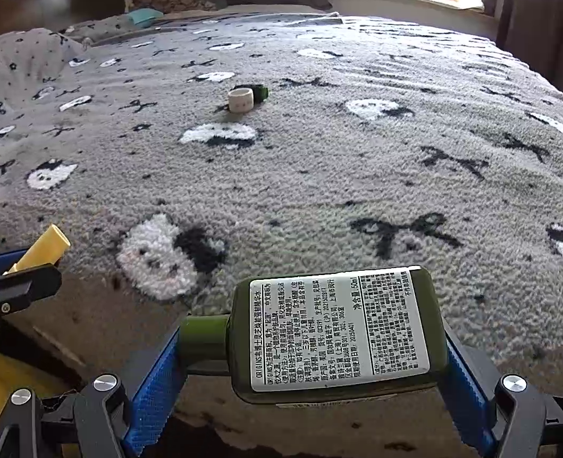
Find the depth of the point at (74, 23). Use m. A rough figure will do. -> Looks like 1.11 m.
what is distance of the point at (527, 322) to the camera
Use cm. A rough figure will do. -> I'd estimate 17 cm.
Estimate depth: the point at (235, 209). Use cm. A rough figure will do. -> The depth is 26 cm.
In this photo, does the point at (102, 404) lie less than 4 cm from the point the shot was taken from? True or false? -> False.
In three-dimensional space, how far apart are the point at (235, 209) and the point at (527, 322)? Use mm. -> Looks like 232 mm.
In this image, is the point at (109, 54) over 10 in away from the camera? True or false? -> True.
